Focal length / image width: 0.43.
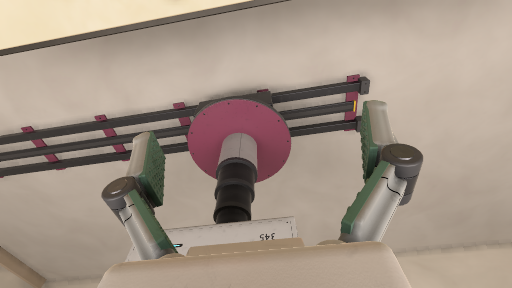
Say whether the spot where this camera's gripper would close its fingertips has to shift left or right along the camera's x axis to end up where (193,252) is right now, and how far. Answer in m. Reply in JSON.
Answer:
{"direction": "left", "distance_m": 0.019}

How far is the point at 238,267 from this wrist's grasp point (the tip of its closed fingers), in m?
0.109

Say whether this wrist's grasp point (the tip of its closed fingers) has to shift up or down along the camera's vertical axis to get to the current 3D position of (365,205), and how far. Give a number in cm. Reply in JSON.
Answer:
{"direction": "down", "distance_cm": 3.0}

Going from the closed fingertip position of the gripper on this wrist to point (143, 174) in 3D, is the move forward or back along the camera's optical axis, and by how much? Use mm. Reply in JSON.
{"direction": "back", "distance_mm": 40}

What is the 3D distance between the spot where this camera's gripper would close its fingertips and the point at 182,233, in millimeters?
466

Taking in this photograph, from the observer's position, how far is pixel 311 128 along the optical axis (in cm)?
125.1

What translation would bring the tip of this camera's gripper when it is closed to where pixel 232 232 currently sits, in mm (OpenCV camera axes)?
(-53, 206, 357)

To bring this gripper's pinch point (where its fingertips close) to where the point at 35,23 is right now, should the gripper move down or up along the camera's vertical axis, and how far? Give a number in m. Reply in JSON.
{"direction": "up", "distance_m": 0.168}

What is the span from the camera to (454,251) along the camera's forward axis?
193.6 cm

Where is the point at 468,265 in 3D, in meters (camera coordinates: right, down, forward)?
(1.694, 0.968, 1.835)

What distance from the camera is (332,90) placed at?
1.128 meters

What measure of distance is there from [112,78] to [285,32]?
2.835ft

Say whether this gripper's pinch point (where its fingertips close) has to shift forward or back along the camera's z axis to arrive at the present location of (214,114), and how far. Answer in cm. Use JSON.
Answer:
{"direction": "forward", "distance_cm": 80.0}

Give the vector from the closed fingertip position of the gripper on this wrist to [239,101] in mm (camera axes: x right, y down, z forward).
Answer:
(-66, -162, 767)

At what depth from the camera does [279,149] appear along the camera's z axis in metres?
1.060

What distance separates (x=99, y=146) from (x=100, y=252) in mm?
1242

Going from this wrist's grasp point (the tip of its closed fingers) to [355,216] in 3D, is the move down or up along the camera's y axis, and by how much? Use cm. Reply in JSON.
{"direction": "down", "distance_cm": 3.3}

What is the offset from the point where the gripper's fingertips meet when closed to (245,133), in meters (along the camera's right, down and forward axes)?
(-0.046, -0.038, 0.853)

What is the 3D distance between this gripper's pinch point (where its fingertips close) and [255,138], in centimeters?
86.8

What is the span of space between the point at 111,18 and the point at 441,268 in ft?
8.416
